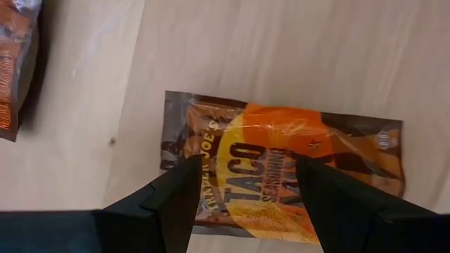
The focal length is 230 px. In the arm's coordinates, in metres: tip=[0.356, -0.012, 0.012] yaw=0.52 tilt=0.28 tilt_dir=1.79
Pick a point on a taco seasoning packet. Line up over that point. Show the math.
Taco seasoning packet: at (282, 172)
Spot straight below the gripper: (245, 165)
Error right in the image ≈ 0.019 m
Error up in the image ≈ -0.004 m
Image right, in the arm's axes = (cos(yaw), sin(yaw)) = (cos(0.52), sin(0.52)) = (0.868, 0.497)
Image up, in the arm's axes = (-sin(yaw), cos(yaw)) = (-0.497, 0.868)
Move = error right × image right + error up × image up = 0.019 × (0.868, 0.497) + (-0.004) × (-0.497, 0.868) = (0.018, 0.006) m
Goal = tip + move = (0.356, -0.012) + (0.018, 0.006) = (0.374, -0.006) m
Length of the move = √(0.018² + 0.006²) = 0.019 m
Lined up before moving (within 0.02 m)? 0.019 < 0.02, so yes
